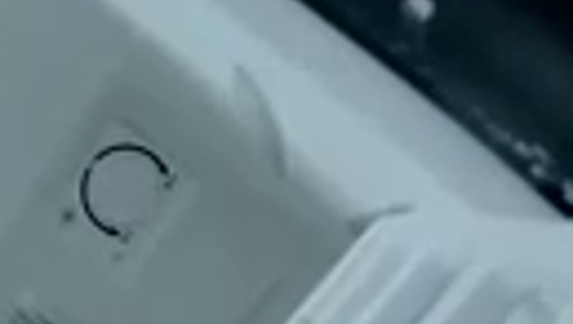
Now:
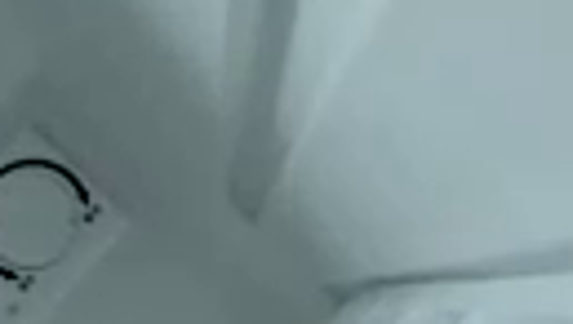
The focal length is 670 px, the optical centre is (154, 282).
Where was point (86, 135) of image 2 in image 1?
[159, 123]
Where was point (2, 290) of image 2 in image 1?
[108, 244]
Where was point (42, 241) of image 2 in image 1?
[135, 205]
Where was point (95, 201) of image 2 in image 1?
[172, 172]
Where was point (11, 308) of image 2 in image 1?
[116, 256]
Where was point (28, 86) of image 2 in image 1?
[113, 88]
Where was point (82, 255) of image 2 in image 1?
[167, 211]
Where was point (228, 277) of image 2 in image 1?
[276, 219]
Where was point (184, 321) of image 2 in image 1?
[245, 255]
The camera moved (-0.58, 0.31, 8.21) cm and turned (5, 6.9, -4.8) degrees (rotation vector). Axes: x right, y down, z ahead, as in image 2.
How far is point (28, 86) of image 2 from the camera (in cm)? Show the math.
Same point in image 1: (113, 88)
Lens distortion: small
Without the rotation = (113, 88) rotated by (-5, -6.9, 4.8) degrees = (47, 142)
Parallax in y = 142 − 86 = 56 px
Pixels from centre = 142 − 282 = -140 px
Depth = (focal length × move down − pixels from centre × move ahead) / parallax = (670 × 0.31 − (-140) × 8.21) / 56 = (207.7 − (-1149.4)) / 56 = 1357.1 / 56 = 24.2 cm
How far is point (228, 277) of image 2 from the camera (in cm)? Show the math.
Same point in image 1: (276, 219)
Lens distortion: small
Without the rotation = (276, 219) rotated by (-5, -6.9, 4.8) degrees = (196, 285)
Parallax in x = 196 − 228 = -32 px
Pixels from centre = 196 − 154 = 42 px
Depth = (focal length × move right − pixels from centre × move ahead) / parallax = (670 × (-0.58) − 42 × 8.21) / (-32) = (-388.6 − 344.82) / (-32) = -733.42 / (-32) = 22.9 cm
